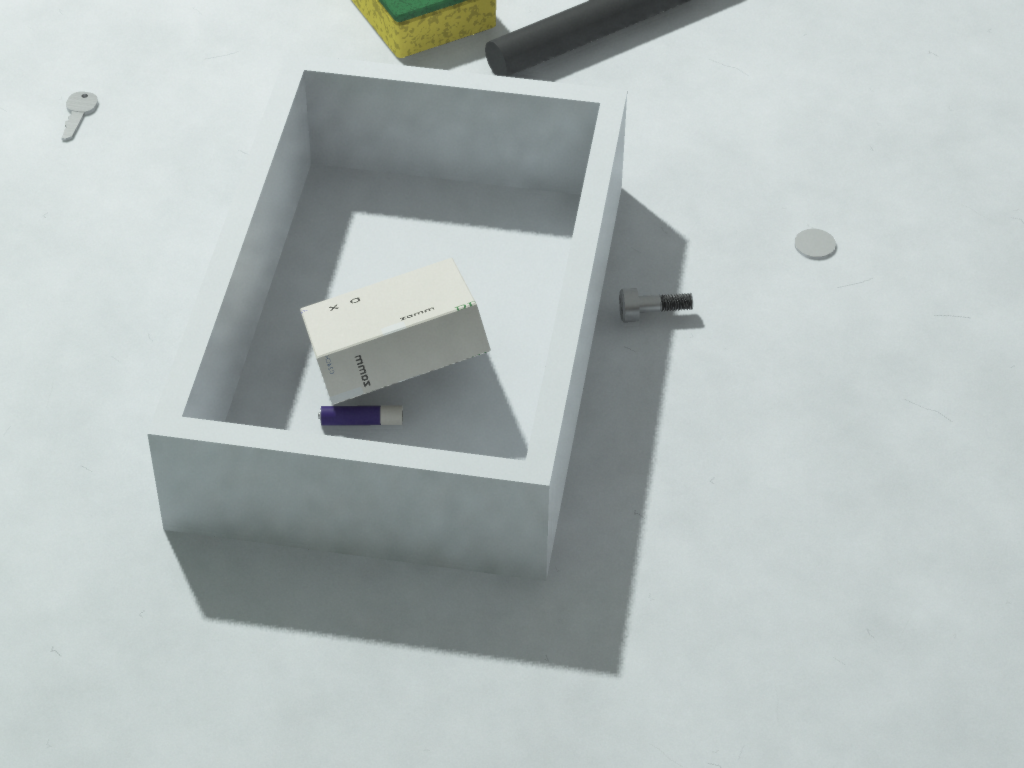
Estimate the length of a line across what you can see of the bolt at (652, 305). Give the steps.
Physical size ≈ 4.2 cm
Edges: (619, 305), (692, 305)
Size in the image = 692 - 619 = 73 px
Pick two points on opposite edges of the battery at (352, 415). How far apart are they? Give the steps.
Physical size ≈ 4.5 cm
Edges: (318, 416), (402, 415)
Size in the image = √((402 - 318)² + (416 - 415)²) = 84 px
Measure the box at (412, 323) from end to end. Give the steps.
Physical size ≈ 8.7 cm
Edges: (316, 356), (475, 303)
Size in the image = √((475 - 316)² + (356 - 303)²) = 168 px
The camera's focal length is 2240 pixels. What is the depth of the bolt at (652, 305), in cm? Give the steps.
Depth = focal length × physical size / size in the image = 2240 × 4.2 / 73 = 128.9 cm
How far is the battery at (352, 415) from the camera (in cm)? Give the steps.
Depth = focal length × physical size / size in the image = 2240 × 4.5 / 84 = 120.0 cm
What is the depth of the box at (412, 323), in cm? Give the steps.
Depth = focal length × physical size / size in the image = 2240 × 8.7 / 168 = 116.0 cm
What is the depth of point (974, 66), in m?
1.419
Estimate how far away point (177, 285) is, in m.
1.280
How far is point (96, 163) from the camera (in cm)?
135.0
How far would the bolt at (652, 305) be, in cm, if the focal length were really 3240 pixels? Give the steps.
Depth = focal length × physical size / size in the image = 3240 × 4.2 / 73 = 186.4 cm
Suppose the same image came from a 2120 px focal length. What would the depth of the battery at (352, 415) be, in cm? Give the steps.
Depth = focal length × physical size / size in the image = 2120 × 4.5 / 84 = 113.6 cm
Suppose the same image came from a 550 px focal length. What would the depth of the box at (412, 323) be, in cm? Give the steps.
Depth = focal length × physical size / size in the image = 550 × 8.7 / 168 = 28.5 cm
